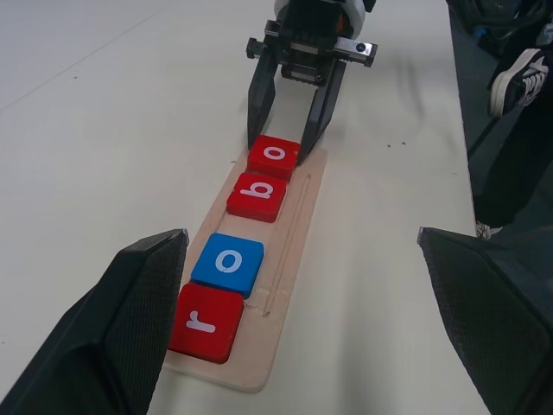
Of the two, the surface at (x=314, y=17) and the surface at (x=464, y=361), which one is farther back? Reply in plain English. The surface at (x=314, y=17) is farther.
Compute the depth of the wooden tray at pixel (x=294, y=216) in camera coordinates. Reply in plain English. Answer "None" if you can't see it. That's 8.2 inches.
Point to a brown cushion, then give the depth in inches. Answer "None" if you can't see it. None
